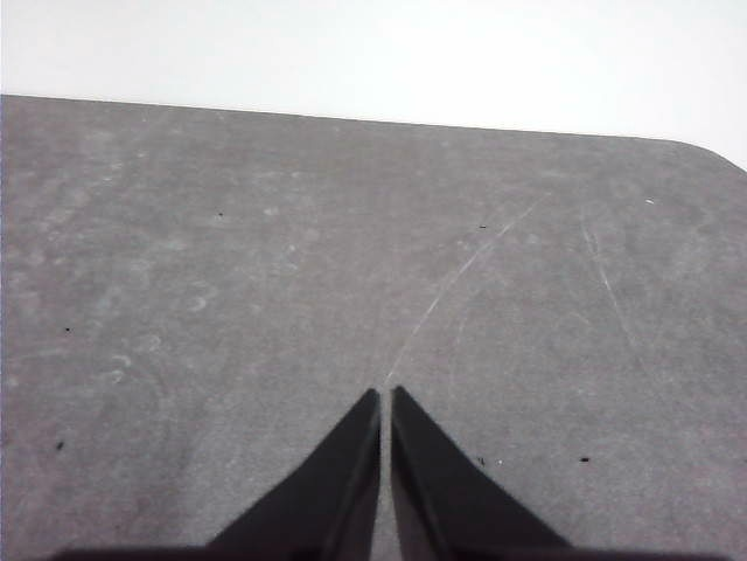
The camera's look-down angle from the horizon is 34 degrees.
